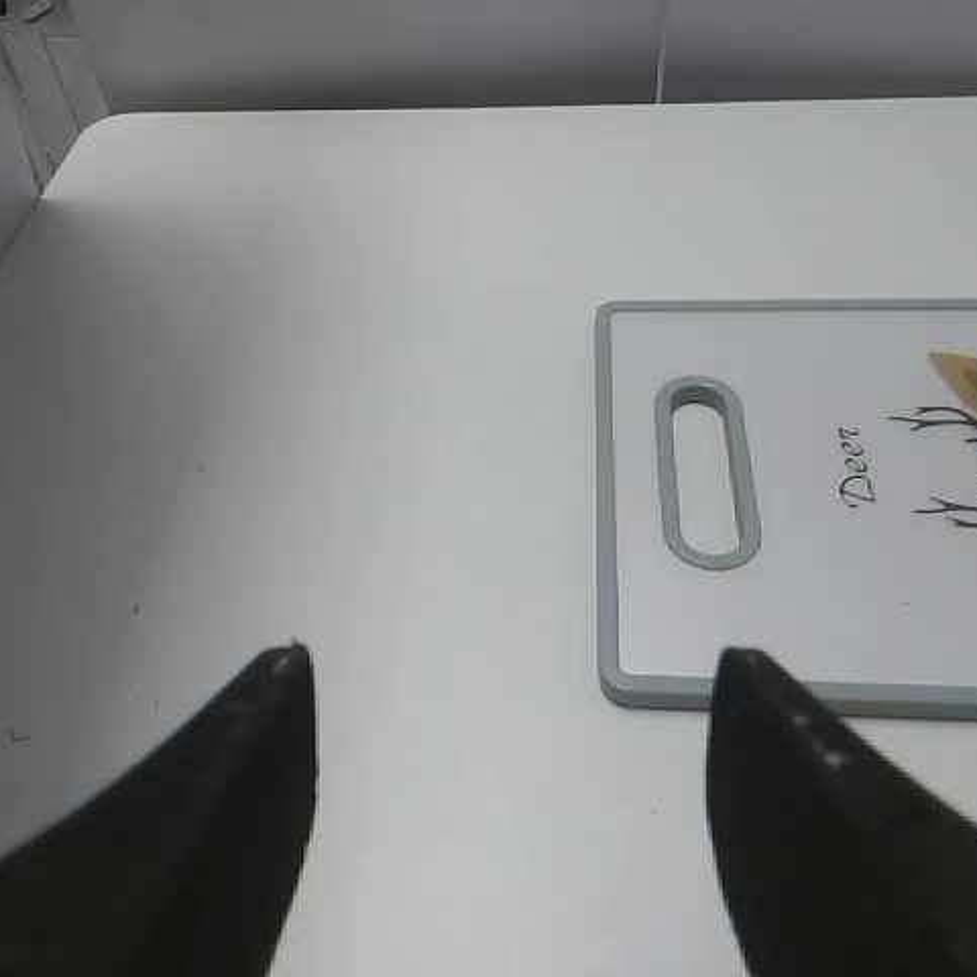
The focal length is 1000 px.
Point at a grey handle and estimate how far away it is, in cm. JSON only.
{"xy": [705, 391], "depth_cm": 47.9}
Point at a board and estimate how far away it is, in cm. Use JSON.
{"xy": [927, 581], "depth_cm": 40.2}
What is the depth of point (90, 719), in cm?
39.2
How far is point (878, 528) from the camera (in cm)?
42.0
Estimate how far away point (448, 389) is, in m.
0.50
